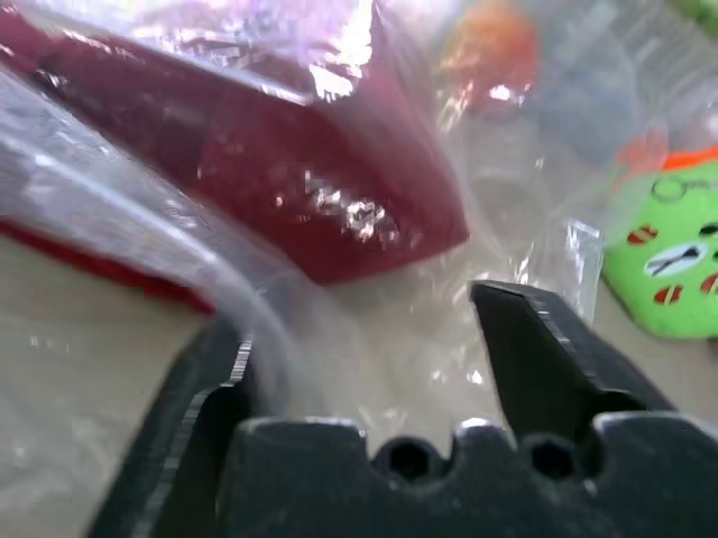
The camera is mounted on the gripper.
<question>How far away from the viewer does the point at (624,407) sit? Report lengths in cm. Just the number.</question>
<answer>6.3</answer>
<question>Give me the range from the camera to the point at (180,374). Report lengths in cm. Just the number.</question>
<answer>6.8</answer>
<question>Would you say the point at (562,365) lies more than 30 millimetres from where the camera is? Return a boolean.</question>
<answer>true</answer>
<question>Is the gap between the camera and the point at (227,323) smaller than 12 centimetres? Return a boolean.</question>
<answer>true</answer>
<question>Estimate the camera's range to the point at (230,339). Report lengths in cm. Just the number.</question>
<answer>7.6</answer>
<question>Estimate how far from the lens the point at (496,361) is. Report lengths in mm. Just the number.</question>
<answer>96</answer>
